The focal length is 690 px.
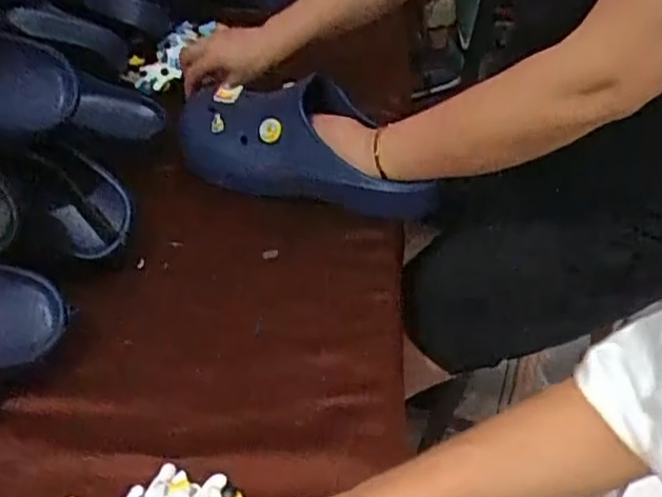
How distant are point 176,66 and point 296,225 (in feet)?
1.153

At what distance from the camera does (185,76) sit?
0.932 metres

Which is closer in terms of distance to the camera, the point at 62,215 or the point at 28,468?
the point at 28,468

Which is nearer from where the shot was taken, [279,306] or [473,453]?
[473,453]

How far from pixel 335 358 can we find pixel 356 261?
130 mm

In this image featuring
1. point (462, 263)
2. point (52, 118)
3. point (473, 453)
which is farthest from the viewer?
point (462, 263)

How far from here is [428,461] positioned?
15.33 inches

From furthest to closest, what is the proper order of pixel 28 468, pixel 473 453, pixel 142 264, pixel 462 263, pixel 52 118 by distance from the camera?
pixel 462 263, pixel 142 264, pixel 52 118, pixel 28 468, pixel 473 453

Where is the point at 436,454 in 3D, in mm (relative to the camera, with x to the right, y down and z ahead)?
(59, 116, 391)

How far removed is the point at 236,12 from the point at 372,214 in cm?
68.6

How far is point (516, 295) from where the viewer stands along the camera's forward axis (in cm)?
84.2

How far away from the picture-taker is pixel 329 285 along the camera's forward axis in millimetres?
668

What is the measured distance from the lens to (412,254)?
0.801 m

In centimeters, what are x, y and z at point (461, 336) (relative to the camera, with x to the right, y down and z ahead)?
(16.9, 11.4, 89.9)

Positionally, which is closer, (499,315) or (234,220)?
(234,220)

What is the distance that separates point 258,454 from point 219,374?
0.093 metres

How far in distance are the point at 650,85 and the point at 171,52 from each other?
0.642 meters

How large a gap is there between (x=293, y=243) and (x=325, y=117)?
138 millimetres

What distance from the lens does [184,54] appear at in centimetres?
92.4

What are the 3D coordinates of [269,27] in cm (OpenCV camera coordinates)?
(-7.8, -28.1, 88.4)

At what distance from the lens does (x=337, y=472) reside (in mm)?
507

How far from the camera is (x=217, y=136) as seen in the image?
2.470 feet

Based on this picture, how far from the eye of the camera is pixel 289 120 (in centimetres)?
72.0
